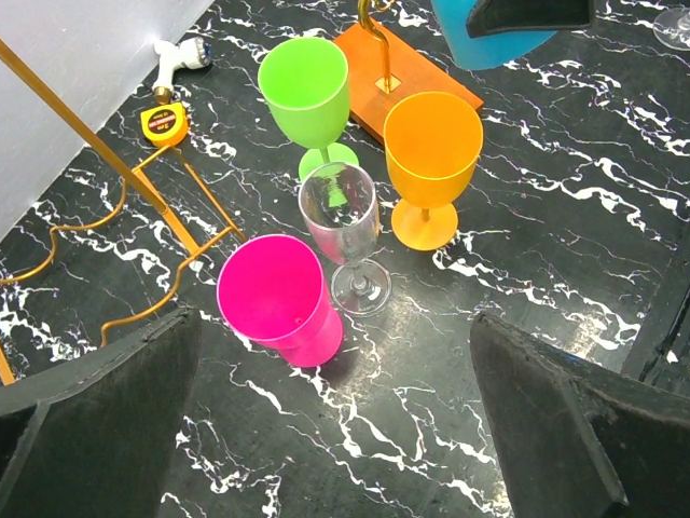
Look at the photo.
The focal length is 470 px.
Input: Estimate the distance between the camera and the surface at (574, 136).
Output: approximately 553 millimetres
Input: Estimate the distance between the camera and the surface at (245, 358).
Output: approximately 502 millimetres
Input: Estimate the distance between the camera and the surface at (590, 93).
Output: approximately 572 millimetres
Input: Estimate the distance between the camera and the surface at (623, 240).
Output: approximately 501 millimetres
